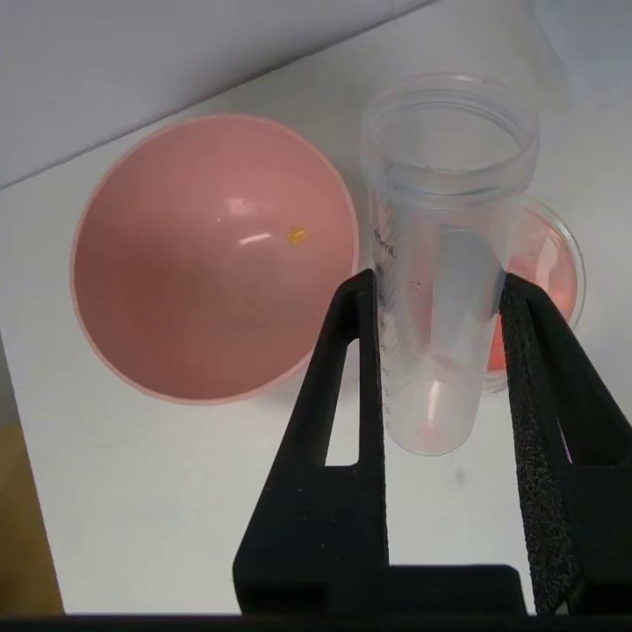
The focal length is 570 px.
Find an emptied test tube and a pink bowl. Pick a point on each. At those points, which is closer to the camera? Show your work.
Emptied test tube: pixel (438, 273), depth ≈ 11.3 cm
Pink bowl: pixel (216, 255), depth ≈ 34.8 cm
Depths: 11.3 < 34.8
Answer: emptied test tube
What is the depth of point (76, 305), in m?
0.282
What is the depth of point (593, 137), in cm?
34.4
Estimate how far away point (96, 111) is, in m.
0.355
